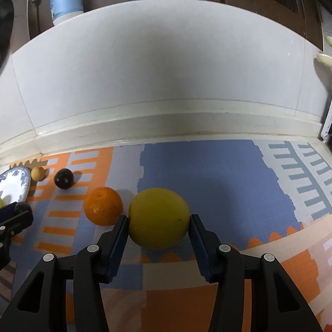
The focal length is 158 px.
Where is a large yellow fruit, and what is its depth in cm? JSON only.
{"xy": [158, 217], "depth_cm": 9.8}
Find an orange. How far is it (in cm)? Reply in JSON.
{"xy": [103, 209], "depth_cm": 13.6}
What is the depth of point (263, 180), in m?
0.178
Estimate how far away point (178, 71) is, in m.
0.205
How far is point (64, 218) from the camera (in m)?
0.162
